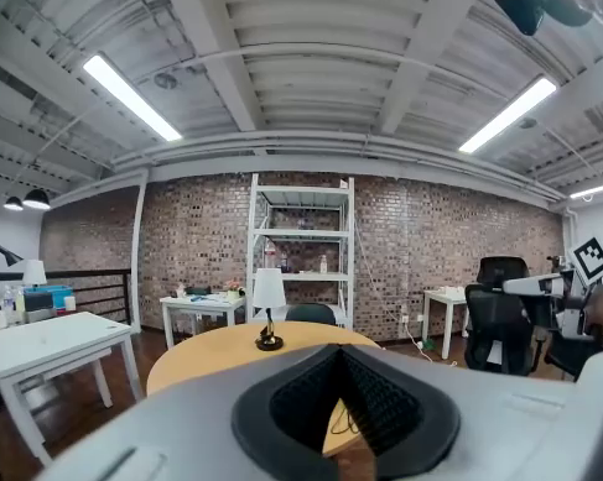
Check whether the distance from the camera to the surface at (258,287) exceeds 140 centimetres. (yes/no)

no

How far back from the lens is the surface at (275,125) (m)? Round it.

2.40 metres

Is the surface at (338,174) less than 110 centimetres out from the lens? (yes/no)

no

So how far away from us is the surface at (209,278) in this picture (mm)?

2416 millimetres

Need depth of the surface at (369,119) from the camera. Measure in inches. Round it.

82 inches

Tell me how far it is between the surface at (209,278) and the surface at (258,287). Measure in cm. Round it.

191 centimetres

